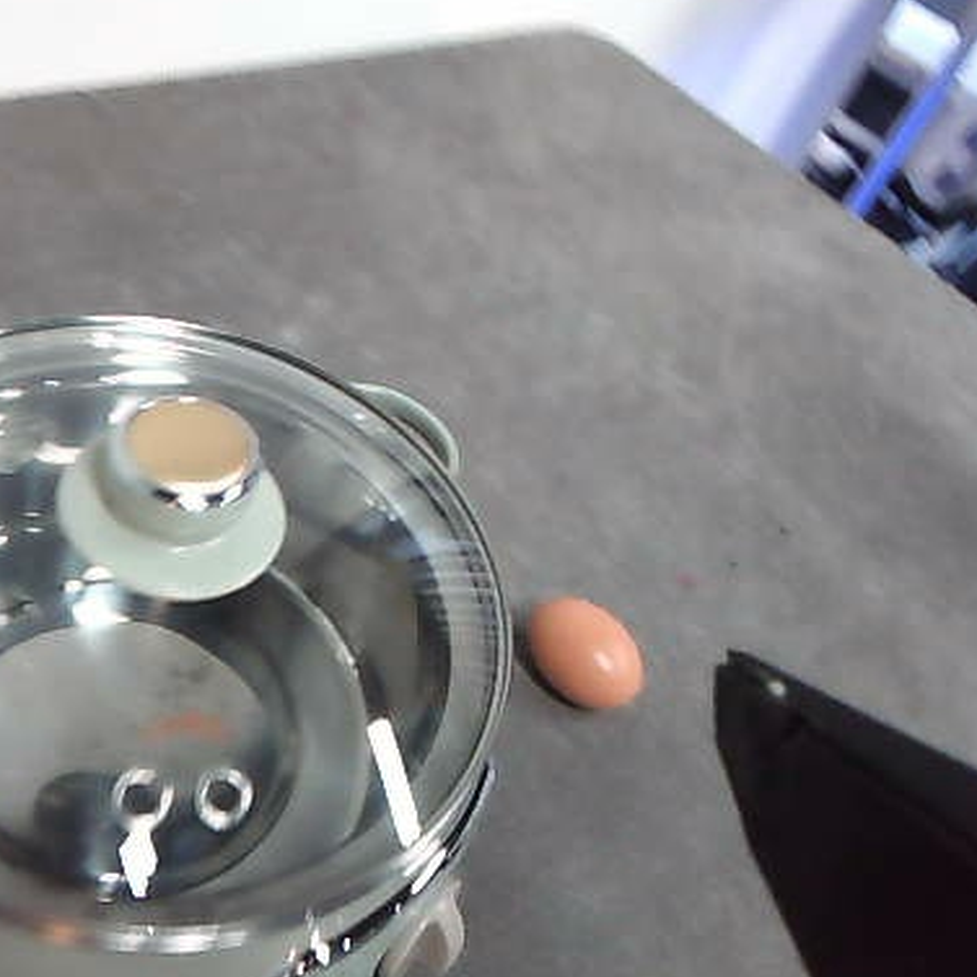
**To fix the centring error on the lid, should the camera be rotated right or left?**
Left.

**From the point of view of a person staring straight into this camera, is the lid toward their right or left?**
Right.

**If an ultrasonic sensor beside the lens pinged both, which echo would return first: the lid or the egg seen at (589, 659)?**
The lid.

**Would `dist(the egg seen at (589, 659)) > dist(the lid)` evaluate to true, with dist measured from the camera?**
Yes.

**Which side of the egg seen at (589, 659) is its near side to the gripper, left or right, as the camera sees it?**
Left.

